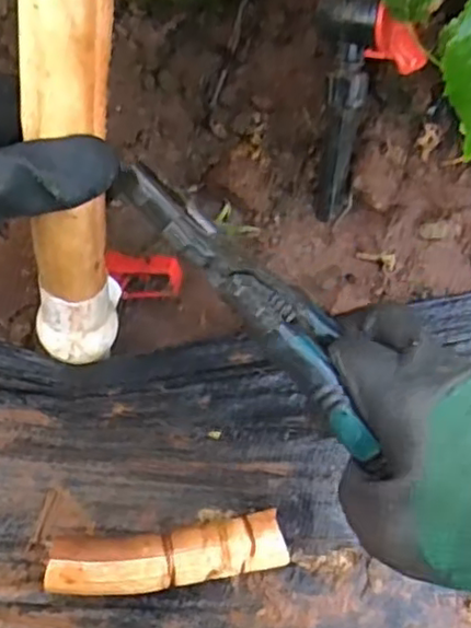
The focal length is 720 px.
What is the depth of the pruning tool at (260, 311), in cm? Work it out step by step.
Edges: (120, 167), (382, 457)
Real size across the line of sight ≈ 16.3 cm
Size in pixels = √((382 - 120)² + (457 - 167)²) = 391 px
Distance = focal length × real size / size in pixels = 720 × 16.3 / 391 = 30.0 cm
